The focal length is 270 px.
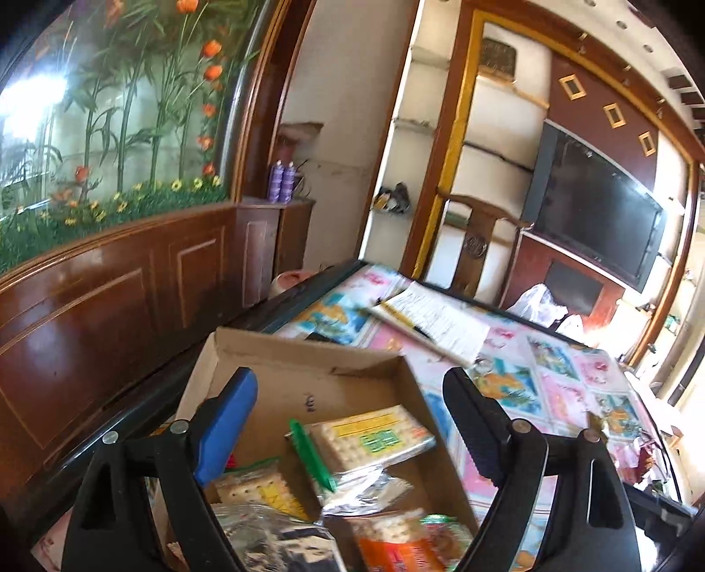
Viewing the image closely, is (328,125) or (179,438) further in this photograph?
(328,125)

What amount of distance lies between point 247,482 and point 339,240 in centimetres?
163.6

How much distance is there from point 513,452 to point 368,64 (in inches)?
73.36

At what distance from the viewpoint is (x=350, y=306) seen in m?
0.45

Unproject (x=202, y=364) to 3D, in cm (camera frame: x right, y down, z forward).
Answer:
(-13.3, 6.1, 21.2)

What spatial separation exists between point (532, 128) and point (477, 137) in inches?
14.79

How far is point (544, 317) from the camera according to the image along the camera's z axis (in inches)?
47.36

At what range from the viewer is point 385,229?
5.026 feet

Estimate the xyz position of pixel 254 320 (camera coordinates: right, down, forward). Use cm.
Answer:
(-13.3, 3.3, 35.9)

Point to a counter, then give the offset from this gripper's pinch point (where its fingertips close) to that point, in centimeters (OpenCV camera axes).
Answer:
[551, 383], offset (35.0, 11.7, 22.8)

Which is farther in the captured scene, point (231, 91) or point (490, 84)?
point (490, 84)

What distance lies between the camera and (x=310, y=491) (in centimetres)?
14.8

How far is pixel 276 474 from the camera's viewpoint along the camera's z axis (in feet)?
0.51

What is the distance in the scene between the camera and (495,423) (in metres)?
0.07

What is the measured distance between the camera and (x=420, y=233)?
4.722 feet

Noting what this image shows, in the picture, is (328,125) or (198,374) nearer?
(198,374)

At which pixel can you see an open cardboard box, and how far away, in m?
[309, 379], 0.270 m

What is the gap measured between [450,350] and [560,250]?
1406mm

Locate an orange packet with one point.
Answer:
(397, 546)

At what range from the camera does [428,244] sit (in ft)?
4.86
